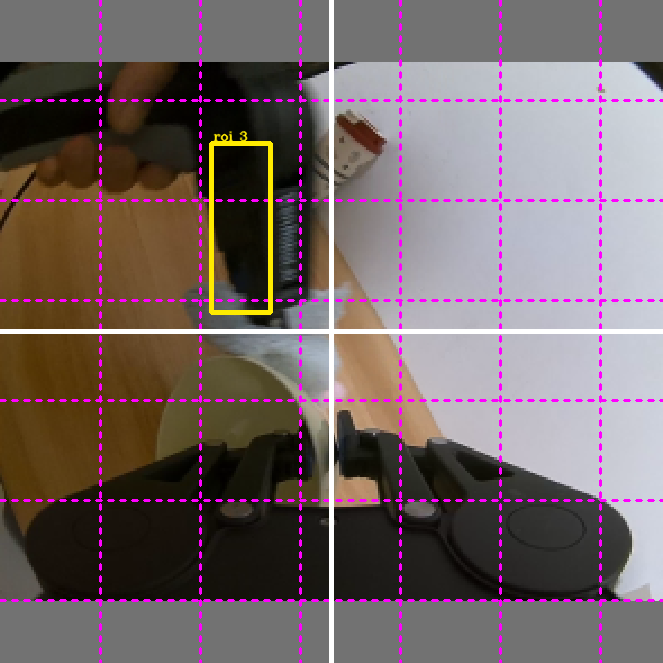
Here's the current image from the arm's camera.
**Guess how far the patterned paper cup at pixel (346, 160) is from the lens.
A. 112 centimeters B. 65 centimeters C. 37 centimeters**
C

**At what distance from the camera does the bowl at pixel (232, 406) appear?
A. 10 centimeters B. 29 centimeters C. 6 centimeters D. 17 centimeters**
D

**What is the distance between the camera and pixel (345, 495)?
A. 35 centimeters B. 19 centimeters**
A

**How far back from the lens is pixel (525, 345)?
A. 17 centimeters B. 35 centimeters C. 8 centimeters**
B

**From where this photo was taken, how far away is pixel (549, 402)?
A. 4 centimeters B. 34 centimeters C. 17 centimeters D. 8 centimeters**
B

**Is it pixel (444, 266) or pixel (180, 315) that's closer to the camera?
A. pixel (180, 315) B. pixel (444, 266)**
A

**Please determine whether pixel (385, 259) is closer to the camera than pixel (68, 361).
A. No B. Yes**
A

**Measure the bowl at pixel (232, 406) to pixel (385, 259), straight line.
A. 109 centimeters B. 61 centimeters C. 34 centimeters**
C

